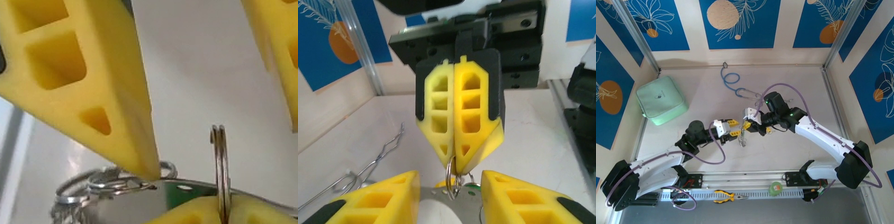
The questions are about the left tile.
**Question:** Say whether the spot at pixel (137,96) is located less than 0.07 metres from the camera that shot this. Write 1 for yes and 0 for no.
**Answer:** 0

**Question:** Would you say the spot at pixel (112,87) or the spot at pixel (123,29) is farther from the camera?
**Answer:** spot at pixel (123,29)

**Question:** Estimate how far from the lens the spot at pixel (225,116) is. (in m) Round it. Leave out the unit.
**Answer:** 0.32

